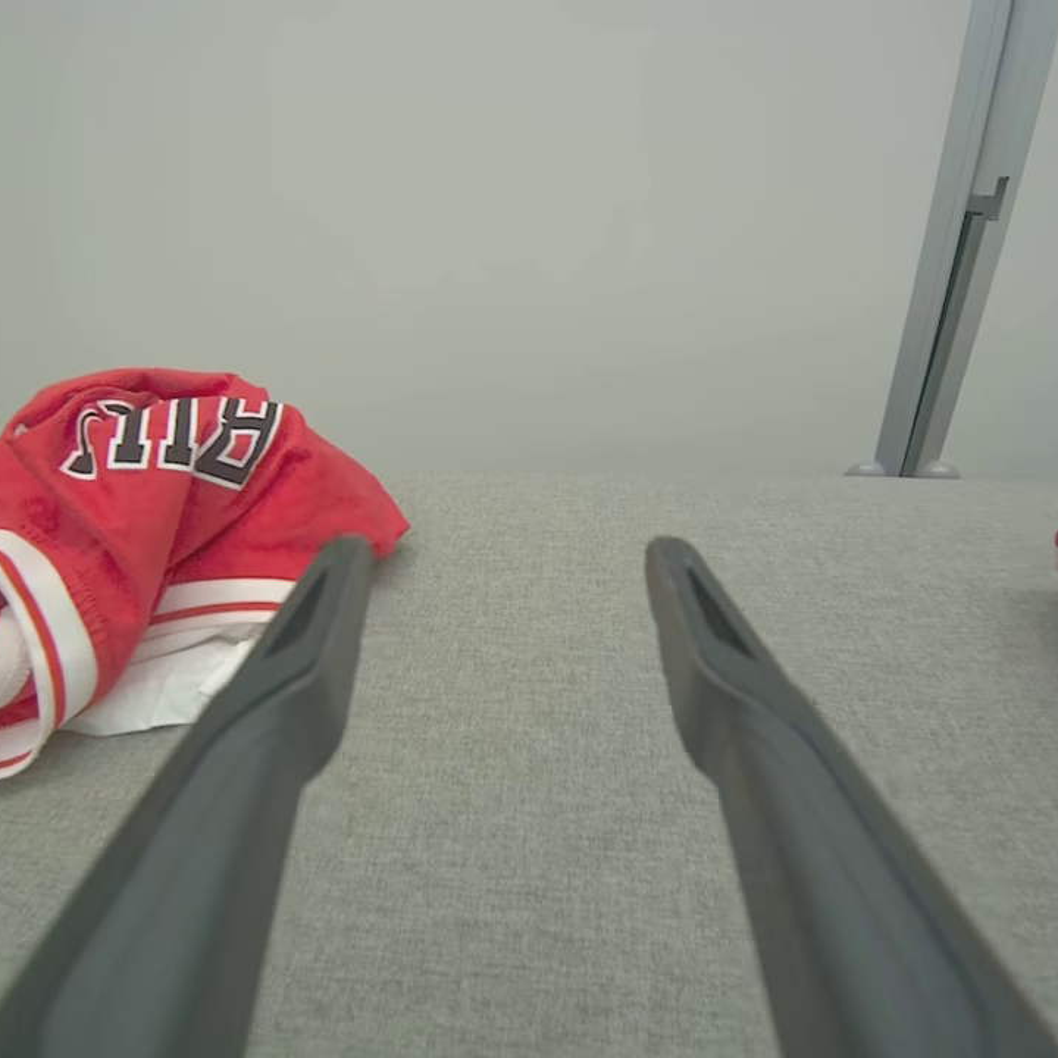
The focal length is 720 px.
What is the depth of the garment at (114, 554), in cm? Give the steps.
True size ~ 10.0 cm
Endpoints: (28, 406), (171, 652)
Size in the image = sqrt((171 - 28)**2 + (652 - 406)**2) = 285 px
Depth = focal length * true size / size in the image = 720 * 10.0 / 285 = 25.3 cm
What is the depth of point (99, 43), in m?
0.59
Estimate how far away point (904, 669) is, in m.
0.26
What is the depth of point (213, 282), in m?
0.69
